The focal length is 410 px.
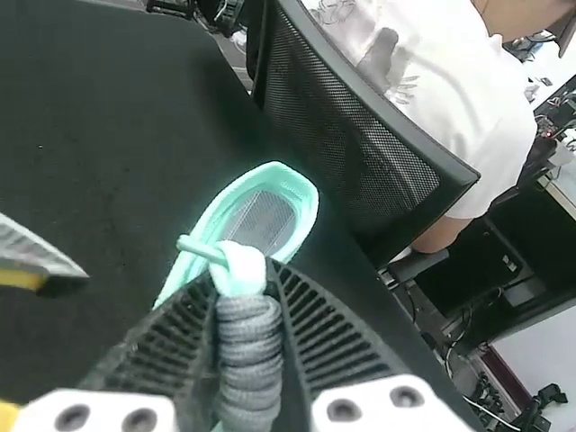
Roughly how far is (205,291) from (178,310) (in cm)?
1.4

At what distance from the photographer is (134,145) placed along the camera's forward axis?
467 mm

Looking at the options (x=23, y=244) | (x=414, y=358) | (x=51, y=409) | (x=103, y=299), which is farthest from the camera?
(x=414, y=358)

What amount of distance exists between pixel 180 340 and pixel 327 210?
19.08 inches

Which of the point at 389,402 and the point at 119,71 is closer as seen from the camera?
the point at 389,402

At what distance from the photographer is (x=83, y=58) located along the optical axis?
20.42 inches

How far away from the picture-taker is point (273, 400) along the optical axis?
106 mm

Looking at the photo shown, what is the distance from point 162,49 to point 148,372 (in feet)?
2.04

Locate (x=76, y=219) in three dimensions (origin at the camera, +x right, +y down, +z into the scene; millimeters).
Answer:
(-185, 9, 370)

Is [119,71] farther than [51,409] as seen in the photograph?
Yes

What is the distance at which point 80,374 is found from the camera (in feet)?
0.97

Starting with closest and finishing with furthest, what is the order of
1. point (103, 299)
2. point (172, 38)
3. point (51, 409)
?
point (51, 409) < point (103, 299) < point (172, 38)

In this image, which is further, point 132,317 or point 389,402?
point 132,317

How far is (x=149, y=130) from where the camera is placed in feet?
1.62

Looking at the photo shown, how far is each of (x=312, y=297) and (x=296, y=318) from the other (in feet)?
0.04

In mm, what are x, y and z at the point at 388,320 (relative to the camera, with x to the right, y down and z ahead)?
(126, 133, 490)

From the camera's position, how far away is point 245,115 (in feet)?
2.02

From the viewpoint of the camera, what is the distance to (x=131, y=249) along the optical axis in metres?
0.38

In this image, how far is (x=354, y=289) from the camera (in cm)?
49.5

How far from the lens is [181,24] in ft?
2.26

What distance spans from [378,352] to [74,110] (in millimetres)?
467

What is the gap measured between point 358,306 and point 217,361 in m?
0.40

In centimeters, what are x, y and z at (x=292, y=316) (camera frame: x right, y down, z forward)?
(0.3, 2.8, 10.6)
